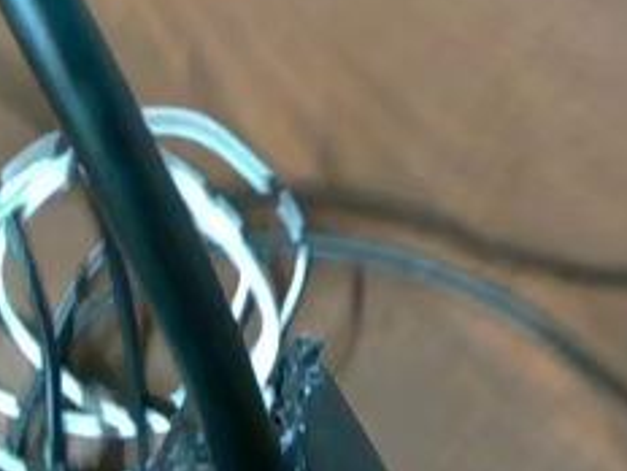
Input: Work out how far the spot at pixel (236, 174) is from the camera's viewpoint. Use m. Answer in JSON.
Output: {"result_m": 0.283}
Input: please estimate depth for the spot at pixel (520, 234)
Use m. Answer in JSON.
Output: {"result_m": 0.267}
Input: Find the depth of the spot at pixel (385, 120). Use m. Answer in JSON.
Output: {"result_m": 0.286}
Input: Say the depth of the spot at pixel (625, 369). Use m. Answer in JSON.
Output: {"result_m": 0.249}
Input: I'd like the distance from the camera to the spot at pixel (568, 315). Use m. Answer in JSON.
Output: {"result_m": 0.256}
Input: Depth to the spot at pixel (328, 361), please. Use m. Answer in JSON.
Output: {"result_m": 0.255}
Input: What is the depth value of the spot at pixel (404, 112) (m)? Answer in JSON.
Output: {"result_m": 0.287}
